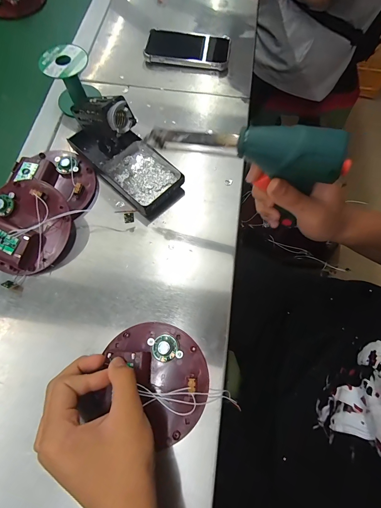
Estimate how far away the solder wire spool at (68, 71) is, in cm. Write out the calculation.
Endpoints: (42, 54), (73, 115)
Real size ≈ 10.8 cm
Apparent size = √((73 − 42)² + (115 − 54)²) = 68 px
Focal length ≈ 260 px
Depth = focal length × real size / apparent size = 260 × 10.8 / 68 = 41.3 cm
